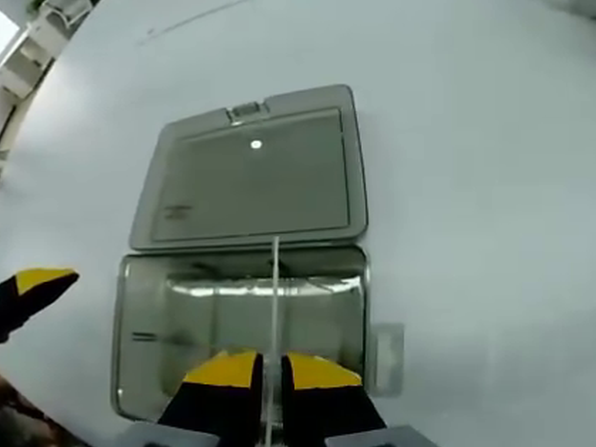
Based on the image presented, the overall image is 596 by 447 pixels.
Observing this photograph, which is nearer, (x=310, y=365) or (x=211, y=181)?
(x=310, y=365)

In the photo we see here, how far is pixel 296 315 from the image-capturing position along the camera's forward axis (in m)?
0.185

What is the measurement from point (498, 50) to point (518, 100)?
6.5 centimetres

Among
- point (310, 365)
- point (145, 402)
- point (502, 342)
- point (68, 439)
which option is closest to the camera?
point (310, 365)

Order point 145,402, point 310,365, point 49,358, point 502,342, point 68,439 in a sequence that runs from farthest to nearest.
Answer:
1. point 49,358
2. point 68,439
3. point 145,402
4. point 502,342
5. point 310,365

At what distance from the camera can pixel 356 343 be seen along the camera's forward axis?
16.9 cm

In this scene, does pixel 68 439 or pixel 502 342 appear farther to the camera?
pixel 68 439

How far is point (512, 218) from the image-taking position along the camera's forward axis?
165mm

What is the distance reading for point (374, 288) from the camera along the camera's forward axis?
0.586ft

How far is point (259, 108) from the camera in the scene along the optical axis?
214 mm

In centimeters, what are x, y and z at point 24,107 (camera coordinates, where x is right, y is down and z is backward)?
(-372.2, -161.8, -262.8)

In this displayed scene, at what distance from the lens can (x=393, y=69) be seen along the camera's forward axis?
0.229 m

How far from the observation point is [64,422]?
0.659 ft

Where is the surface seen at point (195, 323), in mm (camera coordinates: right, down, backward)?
(-73, 73, -201)

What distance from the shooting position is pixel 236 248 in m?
0.169

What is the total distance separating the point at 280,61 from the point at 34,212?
0.411 metres

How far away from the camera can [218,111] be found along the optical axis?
222mm

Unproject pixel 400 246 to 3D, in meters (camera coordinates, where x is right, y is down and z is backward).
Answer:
(0.065, 0.015, -0.182)

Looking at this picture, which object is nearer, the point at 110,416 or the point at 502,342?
the point at 502,342

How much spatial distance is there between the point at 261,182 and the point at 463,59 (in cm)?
21.4

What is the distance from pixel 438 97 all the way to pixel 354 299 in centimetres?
16.9

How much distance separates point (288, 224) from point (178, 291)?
0.104 m
